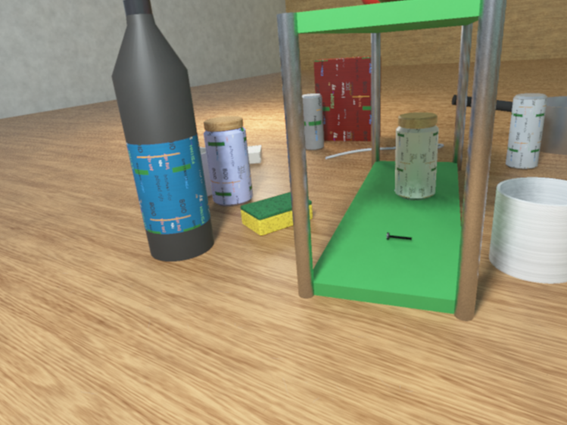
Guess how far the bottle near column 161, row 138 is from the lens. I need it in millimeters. 481 millimetres
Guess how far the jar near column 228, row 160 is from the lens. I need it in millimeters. 677 millimetres
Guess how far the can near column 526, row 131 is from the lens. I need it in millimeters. 740 millimetres
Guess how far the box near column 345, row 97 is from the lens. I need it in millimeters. 1063 millimetres
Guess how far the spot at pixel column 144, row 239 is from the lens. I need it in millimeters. 613 millimetres
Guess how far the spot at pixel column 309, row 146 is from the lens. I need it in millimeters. 1033 millimetres
